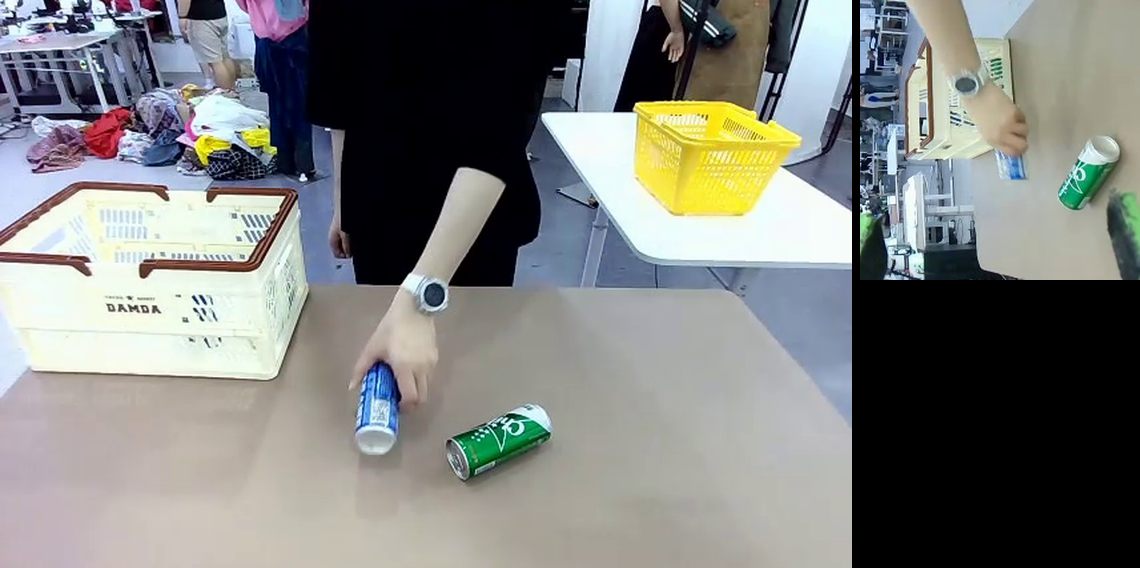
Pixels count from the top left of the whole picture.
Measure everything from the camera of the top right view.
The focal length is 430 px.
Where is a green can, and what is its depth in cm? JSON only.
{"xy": [1087, 172], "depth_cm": 60.9}
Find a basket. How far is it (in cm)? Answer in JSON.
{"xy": [943, 139], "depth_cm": 92.6}
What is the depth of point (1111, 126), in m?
0.638
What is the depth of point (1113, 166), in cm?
62.6
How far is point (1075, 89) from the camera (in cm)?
74.0
